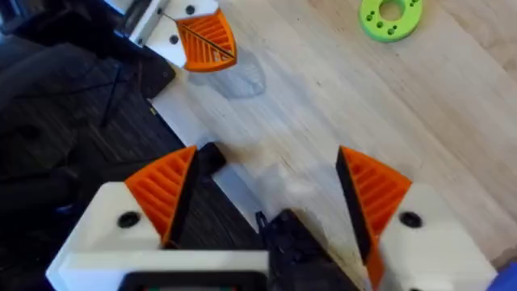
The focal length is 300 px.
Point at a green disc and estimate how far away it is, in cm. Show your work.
Position in the image: (384, 31)
Edge pixels: (360, 21), (418, 21)
Apparent size = 418 − 360 = 58 px
Actual size ≈ 8.3 cm
Distance = focal length × actual size / apparent size = 300 × 8.3 / 58 = 42.9 cm
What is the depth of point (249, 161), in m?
0.495
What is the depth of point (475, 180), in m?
0.441
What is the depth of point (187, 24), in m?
0.325
